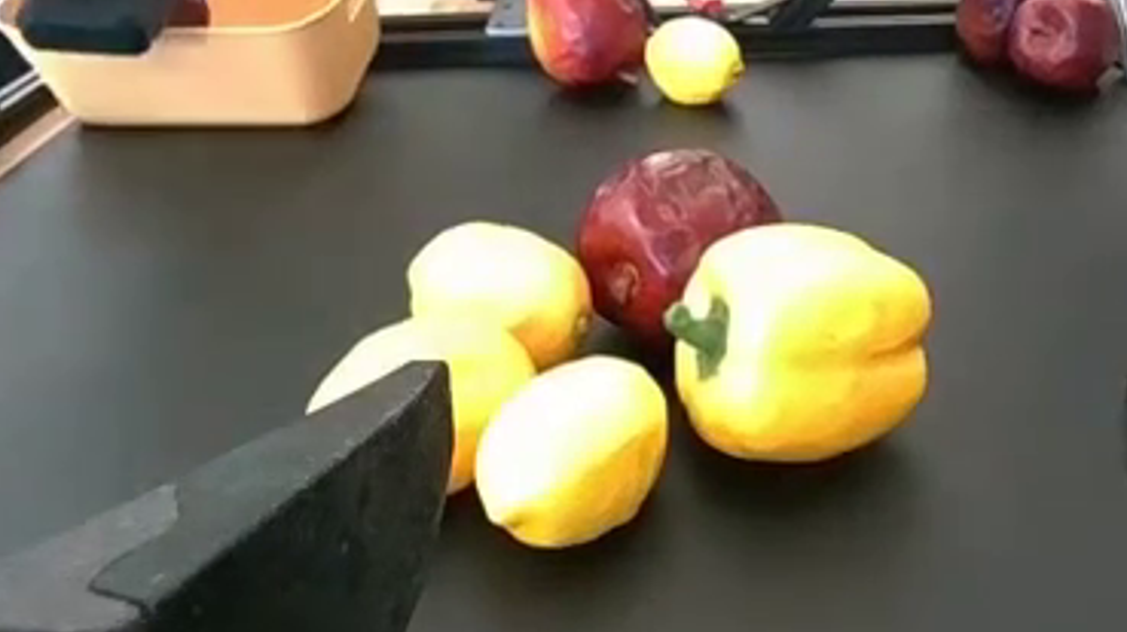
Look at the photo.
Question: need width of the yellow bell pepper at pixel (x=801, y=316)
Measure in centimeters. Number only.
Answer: 7.8

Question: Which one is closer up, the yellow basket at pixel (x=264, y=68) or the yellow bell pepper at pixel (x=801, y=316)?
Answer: yellow bell pepper

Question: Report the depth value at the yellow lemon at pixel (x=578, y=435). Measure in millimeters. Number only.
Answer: 289

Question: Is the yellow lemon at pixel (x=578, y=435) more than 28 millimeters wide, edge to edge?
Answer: yes

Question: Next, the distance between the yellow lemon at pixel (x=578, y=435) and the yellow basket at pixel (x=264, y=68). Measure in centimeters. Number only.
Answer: 38.2

